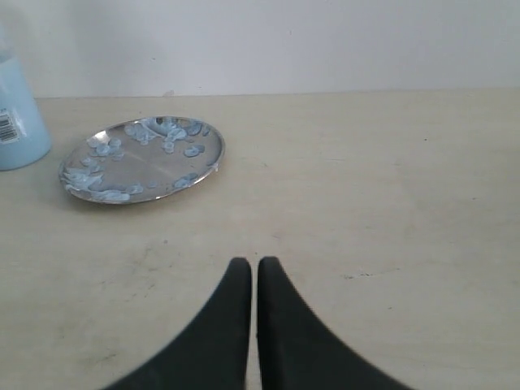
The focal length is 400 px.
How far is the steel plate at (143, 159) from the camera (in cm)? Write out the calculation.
True size: about 19.6 cm
Edges: (59, 177), (224, 144)
Size in the image = sqrt((224 - 59)^2 + (177 - 144)^2) = 168 px
Distance from the camera = focal length * true size / size in the image = 400 * 19.6 / 168 = 46.7 cm
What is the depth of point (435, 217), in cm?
39.2
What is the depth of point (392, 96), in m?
0.632
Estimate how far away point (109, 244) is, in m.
0.390
